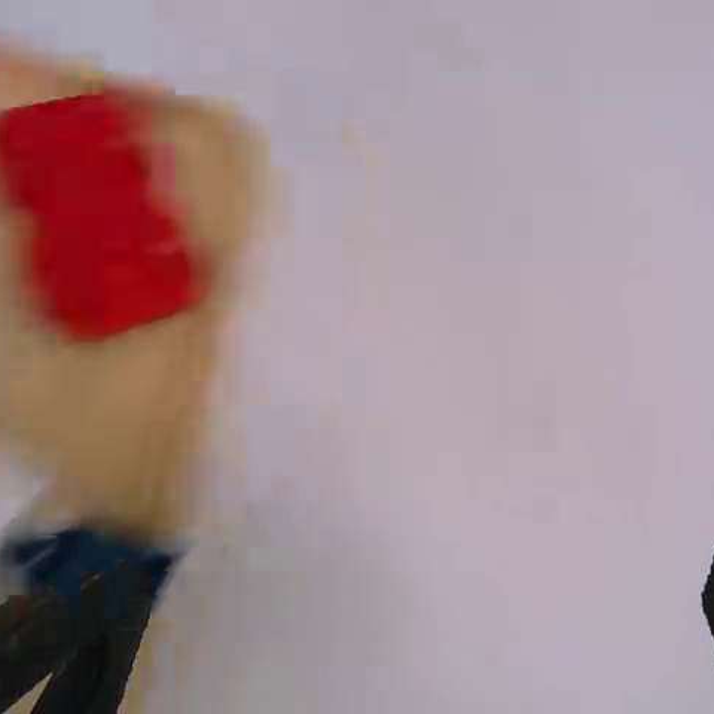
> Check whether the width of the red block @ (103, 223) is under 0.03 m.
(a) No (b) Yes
a
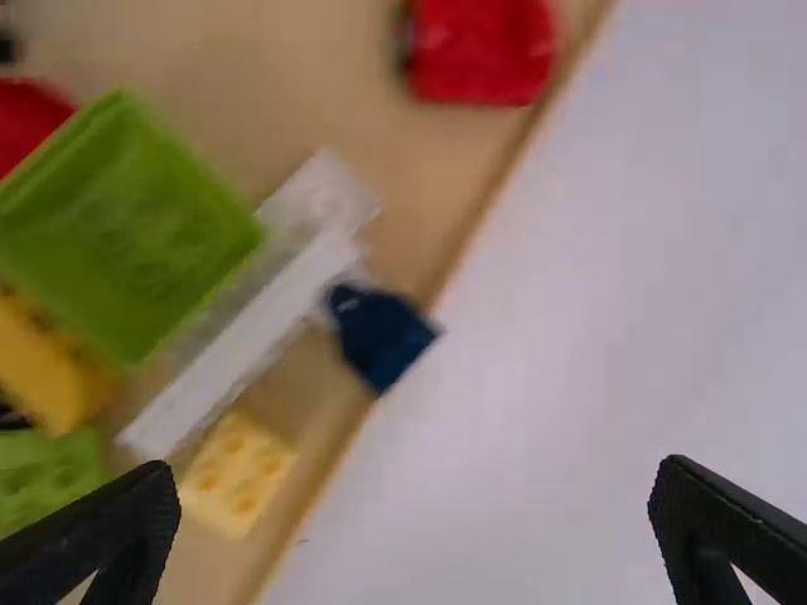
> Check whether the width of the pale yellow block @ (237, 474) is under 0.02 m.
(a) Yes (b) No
b
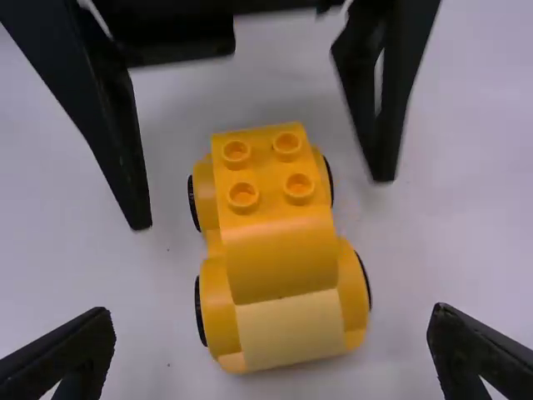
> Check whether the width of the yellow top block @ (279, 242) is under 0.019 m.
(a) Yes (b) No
b
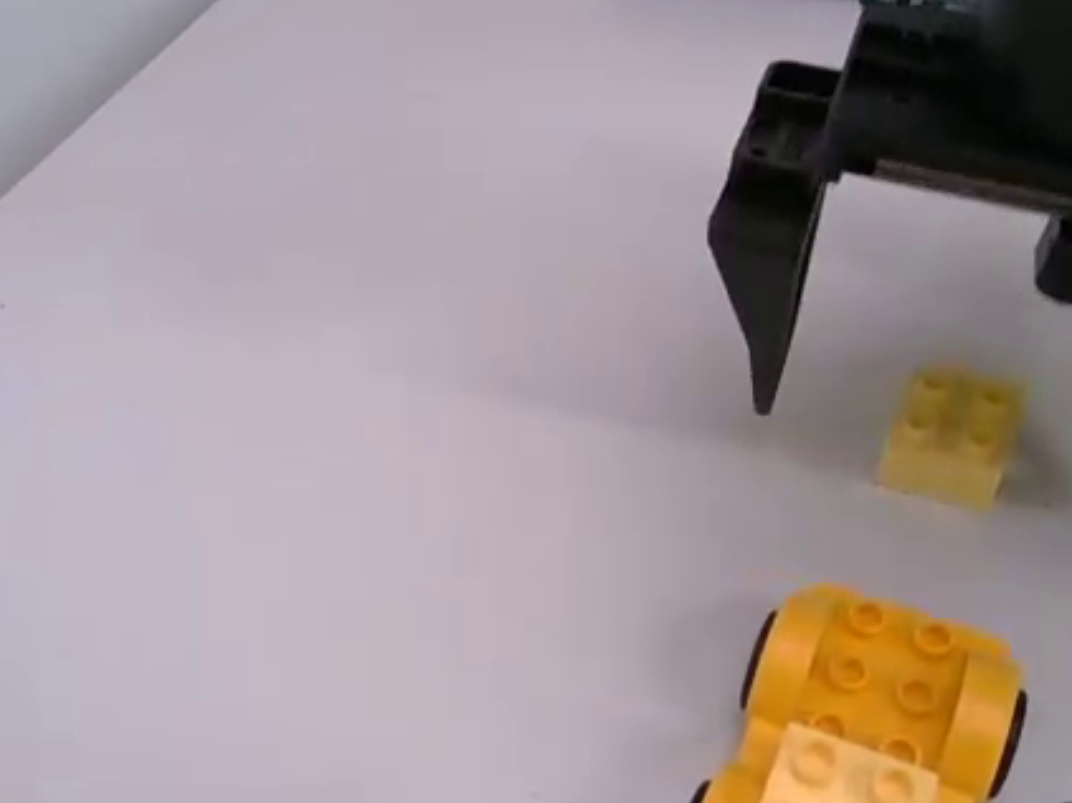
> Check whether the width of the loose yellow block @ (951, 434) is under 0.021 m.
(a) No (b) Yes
a
